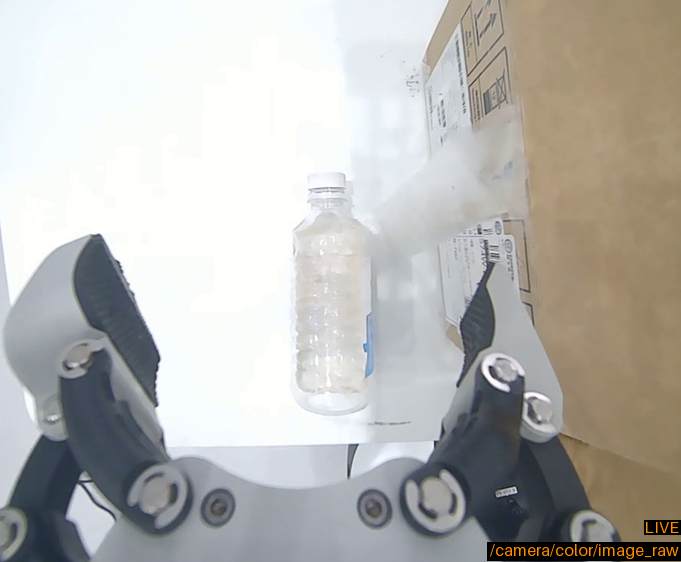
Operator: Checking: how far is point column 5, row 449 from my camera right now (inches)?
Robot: Around 39.6 inches
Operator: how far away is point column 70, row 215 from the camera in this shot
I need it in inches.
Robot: Around 12.3 inches
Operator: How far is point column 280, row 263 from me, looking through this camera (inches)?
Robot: Around 12.7 inches
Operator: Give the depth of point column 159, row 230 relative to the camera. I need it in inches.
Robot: Around 12.5 inches
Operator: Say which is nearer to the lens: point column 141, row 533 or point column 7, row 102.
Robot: Point column 141, row 533
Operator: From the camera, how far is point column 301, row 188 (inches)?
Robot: Around 12.3 inches
